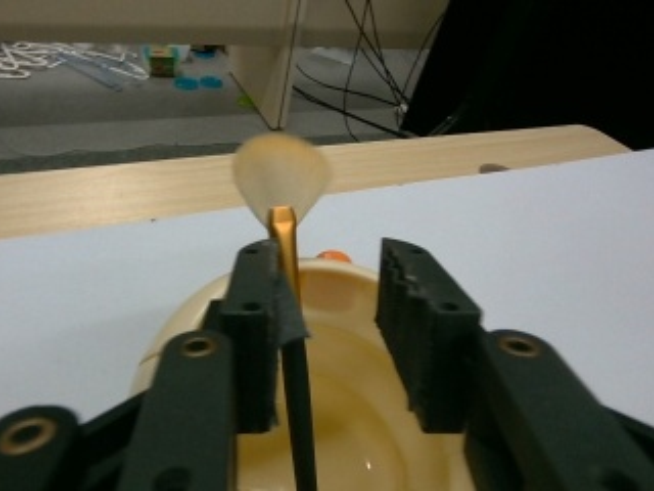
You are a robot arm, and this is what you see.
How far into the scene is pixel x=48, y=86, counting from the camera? Approximately 165.9 centimeters
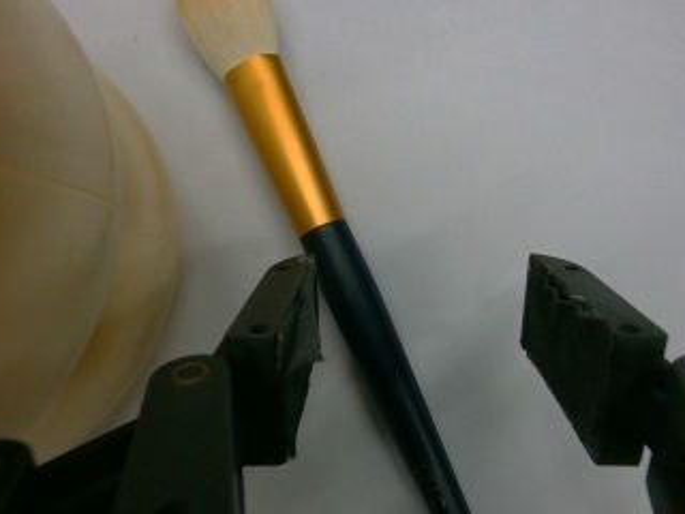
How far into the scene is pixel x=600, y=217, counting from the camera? Approximately 12.9 centimeters
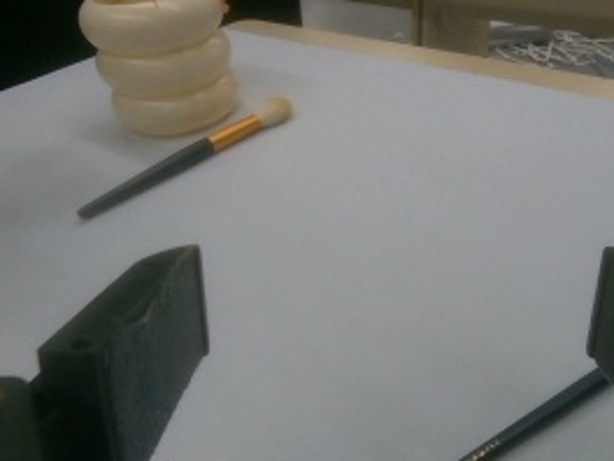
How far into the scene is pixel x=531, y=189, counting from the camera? Approximately 30.5 centimeters
